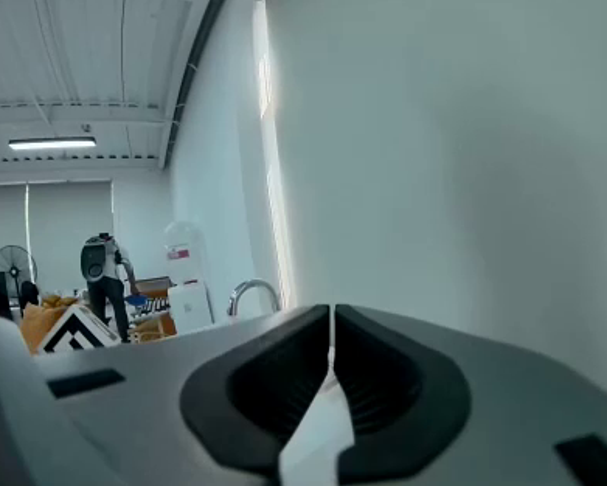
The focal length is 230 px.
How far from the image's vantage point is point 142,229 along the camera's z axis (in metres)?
3.90

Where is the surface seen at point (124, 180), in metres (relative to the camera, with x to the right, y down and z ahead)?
(-3.295, -0.958, 3.715)

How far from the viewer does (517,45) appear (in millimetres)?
237

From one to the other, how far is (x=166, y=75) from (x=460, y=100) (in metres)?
2.75

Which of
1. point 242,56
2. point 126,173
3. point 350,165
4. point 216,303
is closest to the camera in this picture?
point 350,165

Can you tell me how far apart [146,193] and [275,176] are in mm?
4031

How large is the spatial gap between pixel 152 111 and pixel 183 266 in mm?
2141

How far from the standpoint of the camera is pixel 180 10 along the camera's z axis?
1.17m

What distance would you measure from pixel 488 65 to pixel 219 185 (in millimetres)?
1353

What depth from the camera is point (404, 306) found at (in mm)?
601

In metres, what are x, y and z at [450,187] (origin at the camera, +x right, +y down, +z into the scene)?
(0.321, -0.110, 0.441)

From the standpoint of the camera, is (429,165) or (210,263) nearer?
(429,165)

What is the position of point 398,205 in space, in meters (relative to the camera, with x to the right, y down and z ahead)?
(0.240, -0.088, 0.560)

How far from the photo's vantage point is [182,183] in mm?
2568

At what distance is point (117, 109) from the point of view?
220.6 cm

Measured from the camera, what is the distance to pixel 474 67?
0.32 metres

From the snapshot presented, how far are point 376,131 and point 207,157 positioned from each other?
1.33 meters

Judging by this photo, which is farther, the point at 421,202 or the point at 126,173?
the point at 126,173

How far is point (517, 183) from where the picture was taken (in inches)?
12.93

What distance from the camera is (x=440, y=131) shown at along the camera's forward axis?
427 mm

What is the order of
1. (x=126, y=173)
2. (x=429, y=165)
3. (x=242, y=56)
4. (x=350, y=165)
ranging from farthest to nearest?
(x=126, y=173)
(x=242, y=56)
(x=350, y=165)
(x=429, y=165)

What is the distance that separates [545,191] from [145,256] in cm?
492.6

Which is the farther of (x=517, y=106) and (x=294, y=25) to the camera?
(x=294, y=25)
